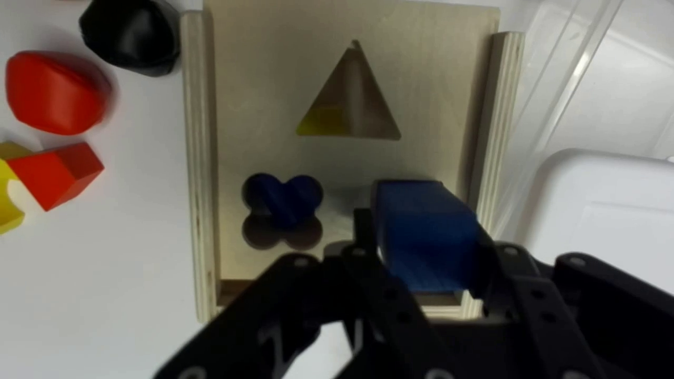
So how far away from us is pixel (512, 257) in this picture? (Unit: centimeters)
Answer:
12.3cm
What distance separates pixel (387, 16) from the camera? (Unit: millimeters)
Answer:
165mm
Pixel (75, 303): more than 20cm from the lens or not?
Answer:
yes
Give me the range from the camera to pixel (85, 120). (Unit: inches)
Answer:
10.2in
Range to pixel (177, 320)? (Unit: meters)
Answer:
0.346m
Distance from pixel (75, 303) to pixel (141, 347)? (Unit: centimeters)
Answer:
6.8cm
